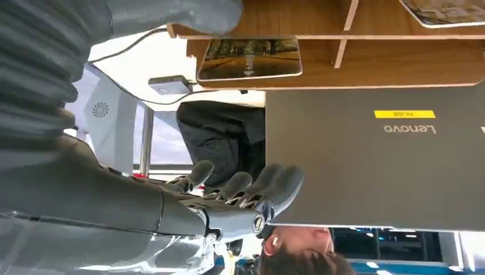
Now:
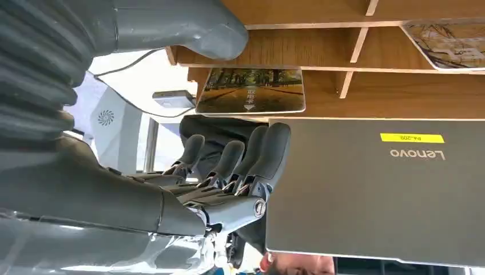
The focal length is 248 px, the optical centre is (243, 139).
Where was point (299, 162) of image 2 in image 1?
[296, 140]
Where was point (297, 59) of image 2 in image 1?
[293, 28]
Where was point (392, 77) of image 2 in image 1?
[384, 46]
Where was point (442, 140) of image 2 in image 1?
[433, 115]
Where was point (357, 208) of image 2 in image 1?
[352, 181]
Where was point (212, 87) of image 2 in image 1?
[212, 58]
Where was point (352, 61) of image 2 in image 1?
[345, 28]
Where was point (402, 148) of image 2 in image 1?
[395, 124]
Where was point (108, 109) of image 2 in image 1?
[102, 100]
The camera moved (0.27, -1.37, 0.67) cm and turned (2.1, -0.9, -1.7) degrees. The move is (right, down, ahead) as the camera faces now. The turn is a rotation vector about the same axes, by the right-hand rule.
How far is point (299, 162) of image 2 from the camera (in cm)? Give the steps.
Same point in image 1: (296, 140)
Lens distortion: small
Corrected for the turn = (296, 140) rotated by (-2.1, 0.9, 1.7) degrees = (300, 151)
Disparity in y = 151 - 162 = -11 px
Pixels from centre = 151 - 139 = 12 px
Depth = (focal length * move down - pixels from centre * move ahead) / disparity = (248 * (-1.37) - 12 * 0.67) / (-11) = (-339.76 - 8.04) / (-11) = -347.8 / (-11) = 31.6 cm
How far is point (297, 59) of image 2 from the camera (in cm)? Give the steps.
Same point in image 1: (293, 28)
Lens distortion: small
Corrected for the turn = (293, 28) rotated by (-2.1, 0.9, 1.7) degrees = (299, 40)
Disparity in y = 40 - 59 = -19 px
Pixels from centre = 40 - 139 = -99 px
Depth = (focal length * move down - pixels from centre * move ahead) / disparity = (248 * (-1.37) - (-99) * 0.67) / (-19) = (-339.76 - (-66.33)) / (-19) = -273.43 / (-19) = 14.4 cm
